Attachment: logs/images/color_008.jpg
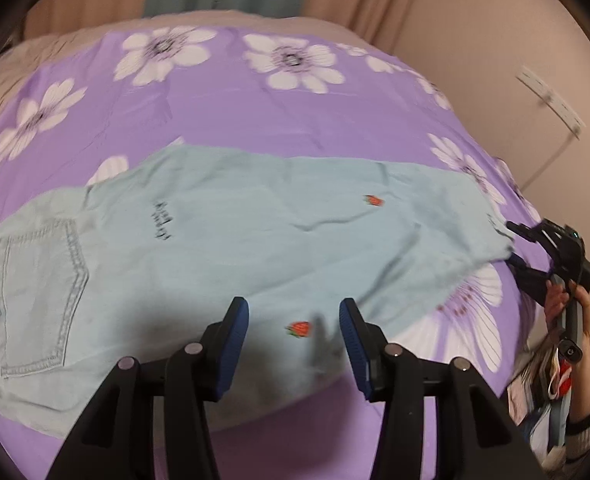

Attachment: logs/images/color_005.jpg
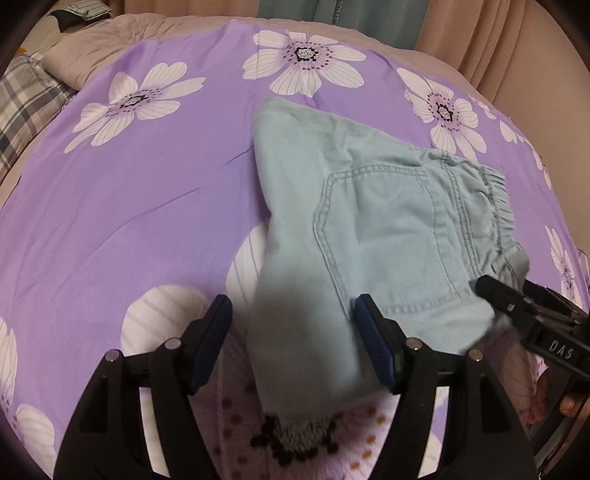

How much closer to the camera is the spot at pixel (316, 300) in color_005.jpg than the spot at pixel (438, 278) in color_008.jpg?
91 mm
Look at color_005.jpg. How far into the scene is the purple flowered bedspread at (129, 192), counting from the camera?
about 154 mm
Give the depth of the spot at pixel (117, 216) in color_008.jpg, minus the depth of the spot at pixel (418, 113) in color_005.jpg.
-142 mm
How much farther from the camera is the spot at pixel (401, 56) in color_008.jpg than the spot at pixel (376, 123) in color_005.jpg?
836 mm
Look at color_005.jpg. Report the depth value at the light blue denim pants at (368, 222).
about 130 mm
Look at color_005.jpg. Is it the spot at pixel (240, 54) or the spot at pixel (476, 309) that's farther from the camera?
the spot at pixel (240, 54)
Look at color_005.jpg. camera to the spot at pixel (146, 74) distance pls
about 277 mm
